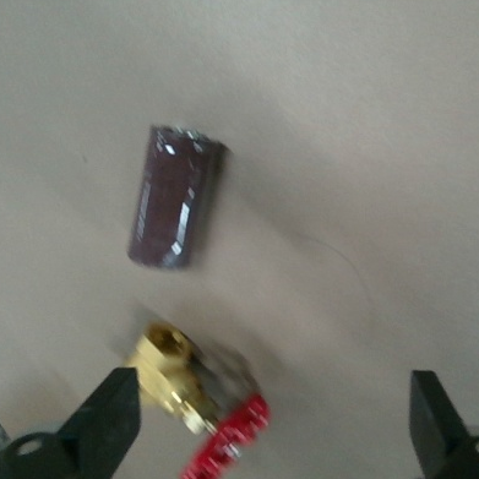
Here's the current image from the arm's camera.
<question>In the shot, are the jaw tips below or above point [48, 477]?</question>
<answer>The jaw tips appear above point [48, 477] in the shot.</answer>
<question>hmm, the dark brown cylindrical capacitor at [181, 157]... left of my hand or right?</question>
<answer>With the gripper as reference, the dark brown cylindrical capacitor at [181, 157] sits to the left.</answer>
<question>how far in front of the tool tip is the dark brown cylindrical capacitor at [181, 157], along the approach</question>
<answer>Looking down the gripper's axis, the fingertips are behind the dark brown cylindrical capacitor at [181, 157] by 50 millimetres.</answer>
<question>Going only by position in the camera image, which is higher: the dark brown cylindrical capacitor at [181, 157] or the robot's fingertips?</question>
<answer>The dark brown cylindrical capacitor at [181, 157] is higher in the camera image.</answer>
